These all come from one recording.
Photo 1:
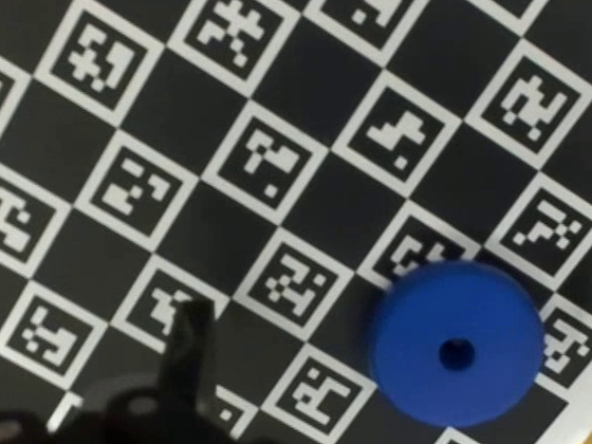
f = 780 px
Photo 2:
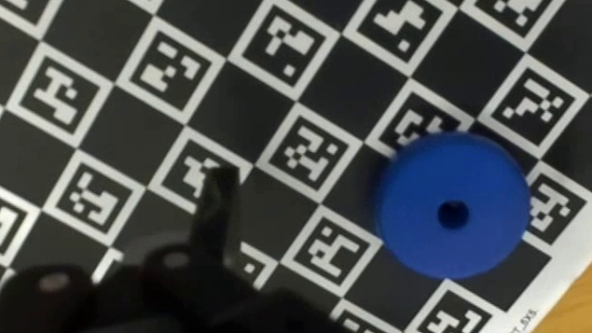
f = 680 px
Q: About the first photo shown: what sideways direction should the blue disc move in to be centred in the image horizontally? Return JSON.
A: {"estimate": "left"}
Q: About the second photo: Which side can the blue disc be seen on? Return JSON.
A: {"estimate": "right"}
